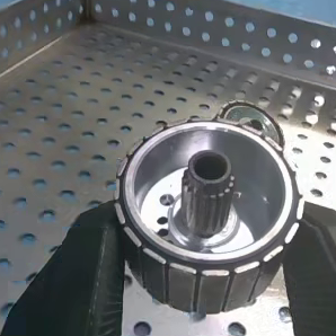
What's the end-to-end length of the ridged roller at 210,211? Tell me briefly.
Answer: Best guess, 1.8 cm.
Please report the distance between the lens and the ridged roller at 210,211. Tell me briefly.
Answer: Its depth is about 8.5 cm.
